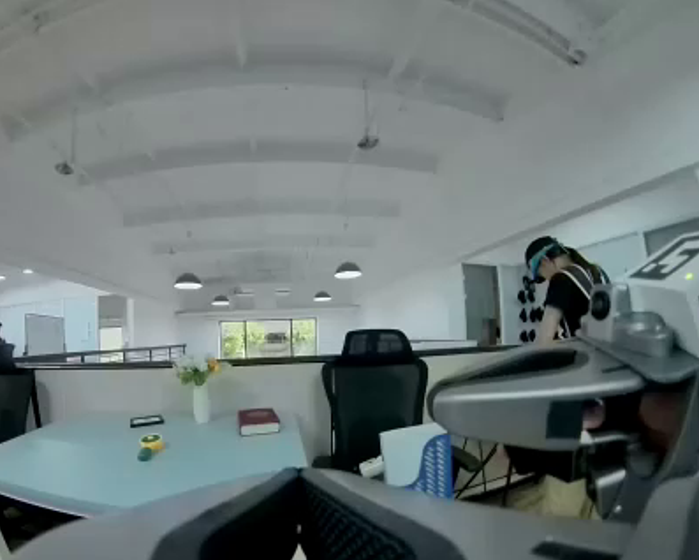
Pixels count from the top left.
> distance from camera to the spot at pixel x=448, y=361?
1.45 m
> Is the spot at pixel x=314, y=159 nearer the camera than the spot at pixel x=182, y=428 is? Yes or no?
No
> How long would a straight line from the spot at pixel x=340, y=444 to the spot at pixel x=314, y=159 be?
3.60 m
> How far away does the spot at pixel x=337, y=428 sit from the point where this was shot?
1.09 m
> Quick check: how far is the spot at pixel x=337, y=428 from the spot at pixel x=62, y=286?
5.62 m
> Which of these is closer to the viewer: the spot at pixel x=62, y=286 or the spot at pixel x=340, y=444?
The spot at pixel x=340, y=444
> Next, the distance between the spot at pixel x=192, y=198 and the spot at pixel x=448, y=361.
4.54 m
